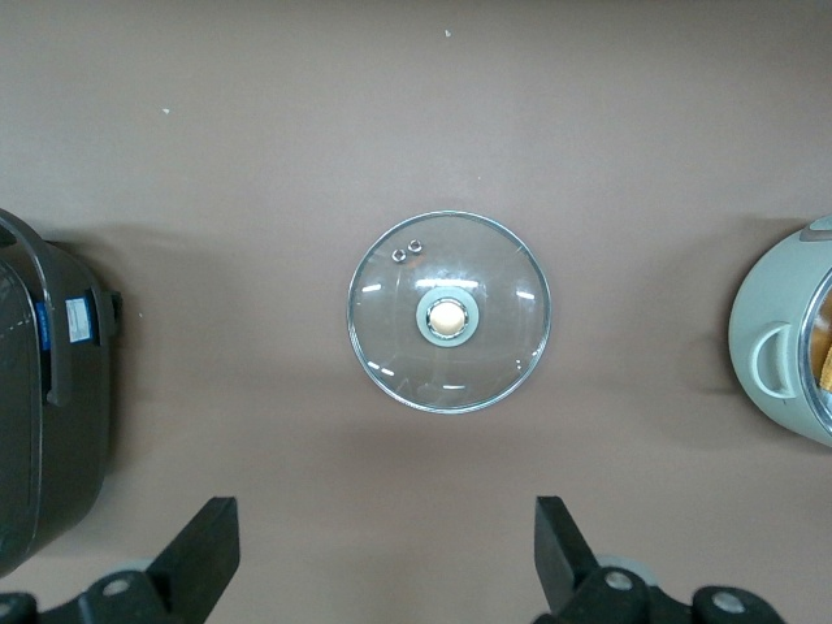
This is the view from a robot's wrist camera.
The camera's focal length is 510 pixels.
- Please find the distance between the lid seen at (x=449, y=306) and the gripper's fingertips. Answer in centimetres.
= 41.5
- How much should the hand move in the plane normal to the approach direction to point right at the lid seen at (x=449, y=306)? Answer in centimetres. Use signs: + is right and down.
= (4.2, -3.9)
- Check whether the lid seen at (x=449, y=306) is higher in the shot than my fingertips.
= yes
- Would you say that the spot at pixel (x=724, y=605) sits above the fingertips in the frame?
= no
